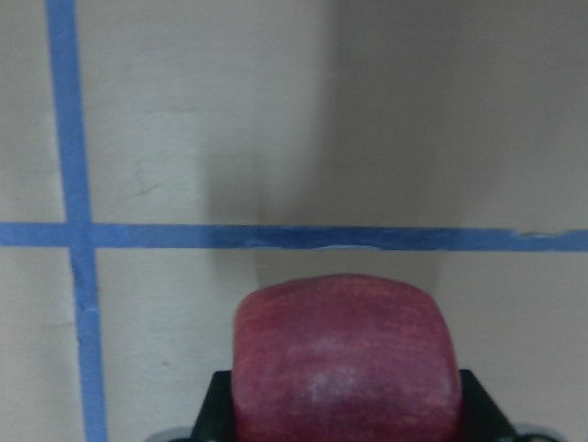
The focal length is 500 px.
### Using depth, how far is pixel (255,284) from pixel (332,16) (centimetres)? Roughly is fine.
Around 11 cm.

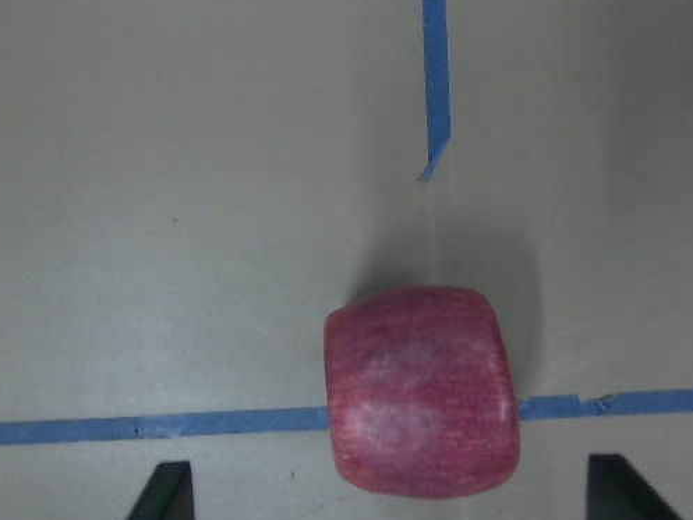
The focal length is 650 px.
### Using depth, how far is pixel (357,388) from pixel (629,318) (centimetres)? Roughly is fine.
Around 13 cm.

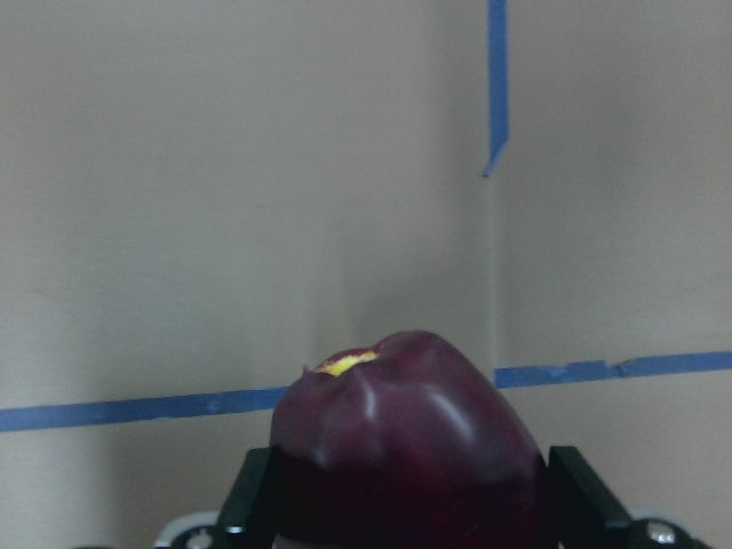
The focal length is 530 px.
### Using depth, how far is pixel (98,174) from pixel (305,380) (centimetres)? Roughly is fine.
Around 14 cm.

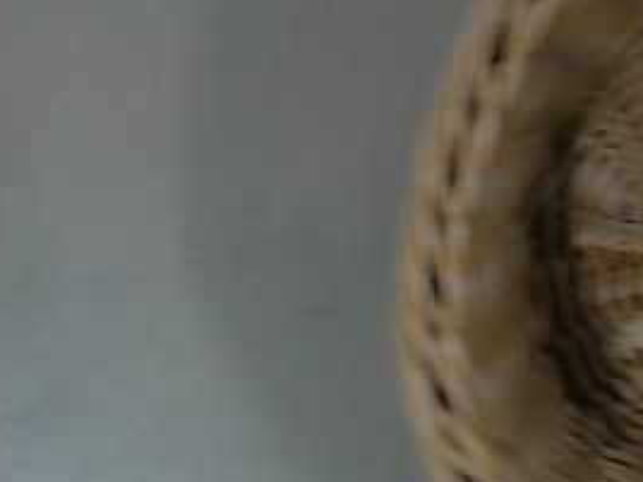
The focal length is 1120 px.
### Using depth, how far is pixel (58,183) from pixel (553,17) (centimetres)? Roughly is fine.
Around 15 cm.

